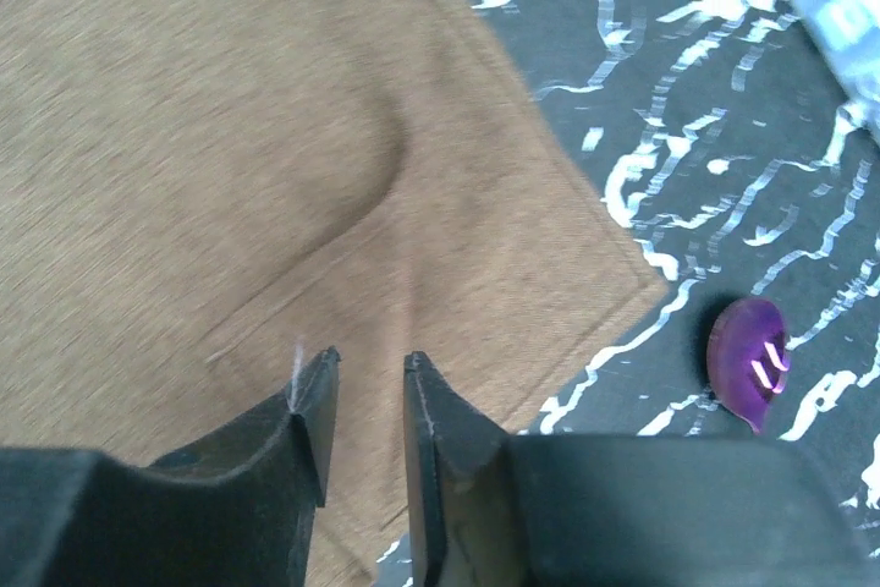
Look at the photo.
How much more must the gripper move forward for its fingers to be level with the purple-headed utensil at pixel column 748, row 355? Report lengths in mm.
42mm.
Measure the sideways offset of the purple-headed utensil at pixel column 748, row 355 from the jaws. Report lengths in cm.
Right 16.1cm.
